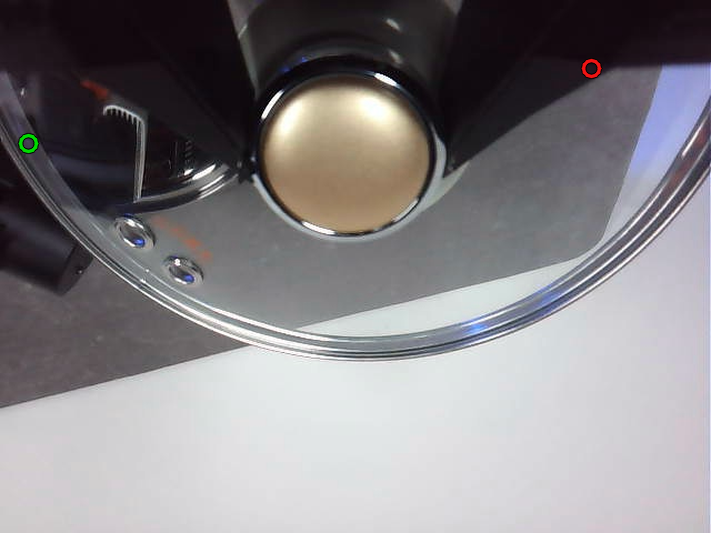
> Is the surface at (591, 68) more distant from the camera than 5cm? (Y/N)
Y
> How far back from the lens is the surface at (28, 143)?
Estimated at 16.5cm.
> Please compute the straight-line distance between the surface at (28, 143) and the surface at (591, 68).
Somewhere around 16.6cm.
